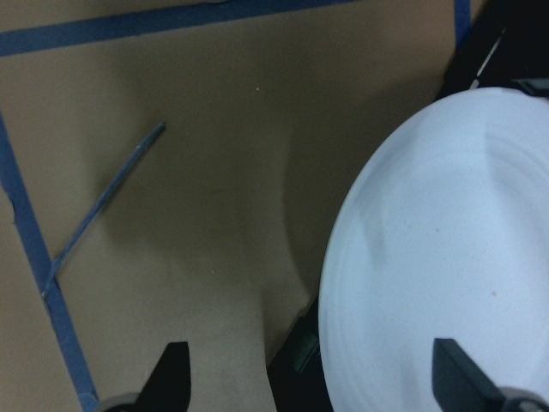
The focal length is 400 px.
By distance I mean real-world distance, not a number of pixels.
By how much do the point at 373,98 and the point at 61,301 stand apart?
192 millimetres

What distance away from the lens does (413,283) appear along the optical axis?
0.683ft

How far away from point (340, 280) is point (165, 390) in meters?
0.10

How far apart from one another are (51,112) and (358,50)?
5.94 inches

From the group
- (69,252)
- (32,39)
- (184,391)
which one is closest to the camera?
(184,391)

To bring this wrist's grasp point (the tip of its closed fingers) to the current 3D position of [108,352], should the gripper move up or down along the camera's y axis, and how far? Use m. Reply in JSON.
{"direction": "down", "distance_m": 0.020}

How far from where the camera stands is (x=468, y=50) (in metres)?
0.20

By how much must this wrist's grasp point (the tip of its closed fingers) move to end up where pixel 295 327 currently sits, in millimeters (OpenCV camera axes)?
(-2, 11, 67)

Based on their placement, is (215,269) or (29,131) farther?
(215,269)

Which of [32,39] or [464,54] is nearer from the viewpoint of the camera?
[32,39]

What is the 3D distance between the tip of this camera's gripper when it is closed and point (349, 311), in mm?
43

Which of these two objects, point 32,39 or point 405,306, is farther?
point 405,306

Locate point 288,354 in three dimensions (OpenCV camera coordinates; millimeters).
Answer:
(7, 82, 224)

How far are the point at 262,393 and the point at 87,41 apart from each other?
0.681 feet

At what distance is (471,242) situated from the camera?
0.21 metres

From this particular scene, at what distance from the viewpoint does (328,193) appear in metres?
0.22

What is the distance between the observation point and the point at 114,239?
0.655 feet

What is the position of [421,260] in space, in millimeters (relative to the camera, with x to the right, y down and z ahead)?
(75, 27, 207)

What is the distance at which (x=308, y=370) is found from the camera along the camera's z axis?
0.21 metres

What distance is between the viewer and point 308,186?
214mm

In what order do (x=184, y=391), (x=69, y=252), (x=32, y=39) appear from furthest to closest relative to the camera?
1. (x=69, y=252)
2. (x=32, y=39)
3. (x=184, y=391)

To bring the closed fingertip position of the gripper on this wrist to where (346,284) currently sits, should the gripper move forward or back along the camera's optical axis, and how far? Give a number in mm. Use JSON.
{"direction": "forward", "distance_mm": 32}

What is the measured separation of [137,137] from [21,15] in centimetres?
6.8

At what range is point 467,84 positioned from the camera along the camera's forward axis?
0.649 ft

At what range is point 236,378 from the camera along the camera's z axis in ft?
0.76

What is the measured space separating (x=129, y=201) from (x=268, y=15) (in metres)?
0.11

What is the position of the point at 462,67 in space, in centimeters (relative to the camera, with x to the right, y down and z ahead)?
(9.5, -7.2, 20.4)
